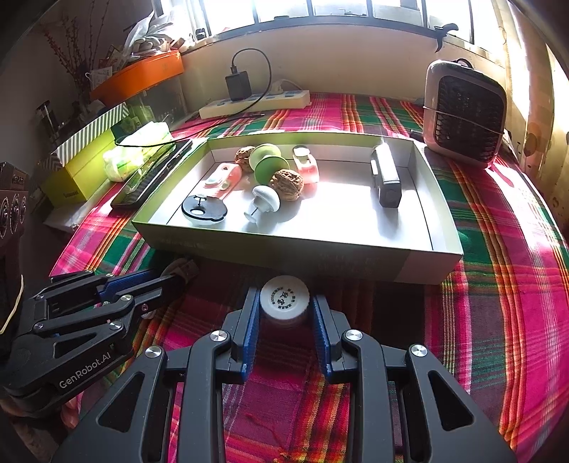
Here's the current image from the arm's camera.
Compute the depth of the spot at pixel column 412, row 191 in camera coordinates. Use a full sentence. In camera coordinates, the spot at pixel column 412, row 191 has a depth of 7.2in.
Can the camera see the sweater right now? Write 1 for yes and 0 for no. 0
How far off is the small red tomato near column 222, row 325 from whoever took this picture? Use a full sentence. I can't tell, because I don't see any small red tomato.
Can you see an open box? Write 1 for yes and 0 for no. 1
